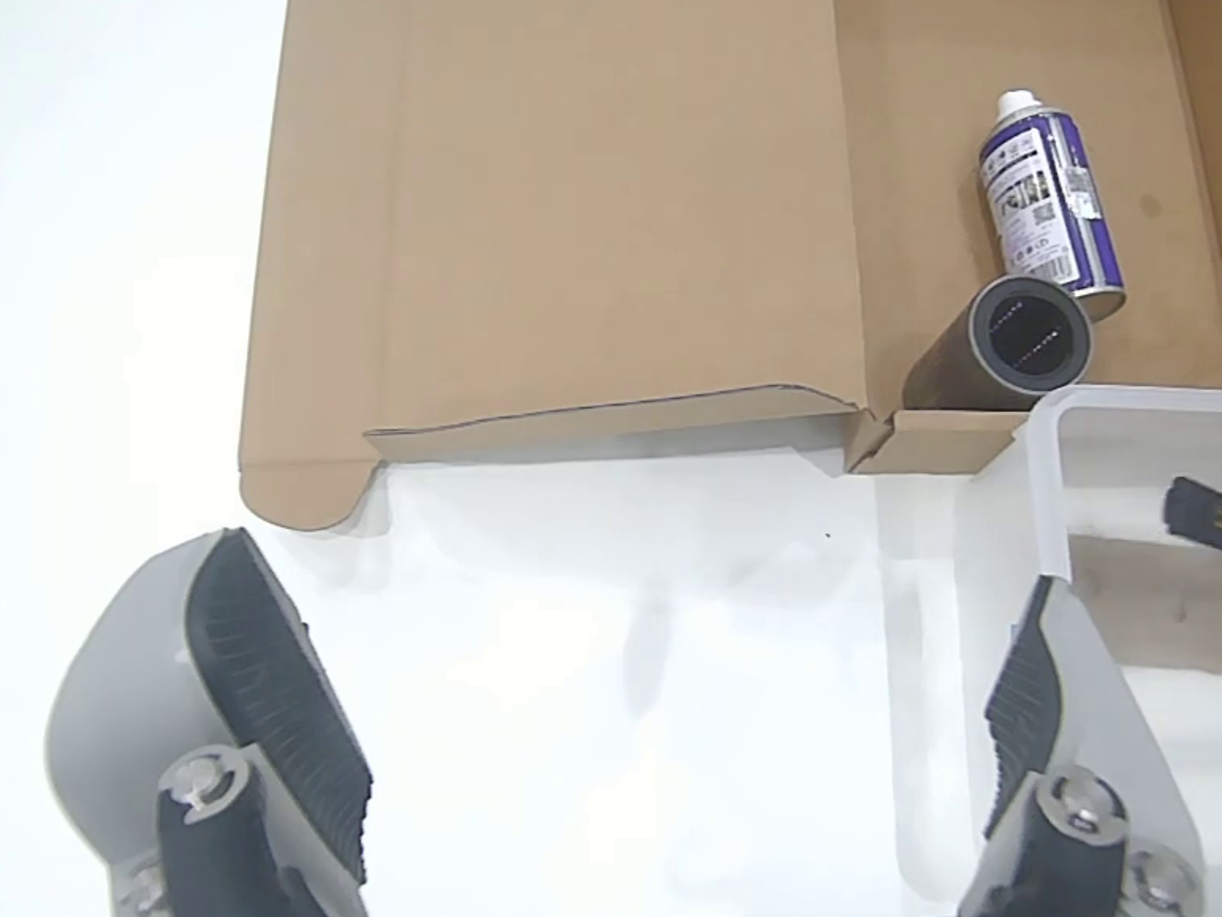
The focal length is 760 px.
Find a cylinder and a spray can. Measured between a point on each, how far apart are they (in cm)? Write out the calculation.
Cylinder: at (1020, 342), depth ≈ 30.6 cm
Spray can: at (1040, 192), depth ≈ 33.1 cm
Offset in the image plane ≈ 7.8 cm
Depth offset = 33.1 − 30.6 = 2.5 cm
Distance = √(offset in the image plane² + depth offset²) = √(7.8² + 2.5²) = 8.2 cm
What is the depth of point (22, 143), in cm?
36.8
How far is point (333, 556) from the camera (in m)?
0.335
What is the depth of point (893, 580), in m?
0.341
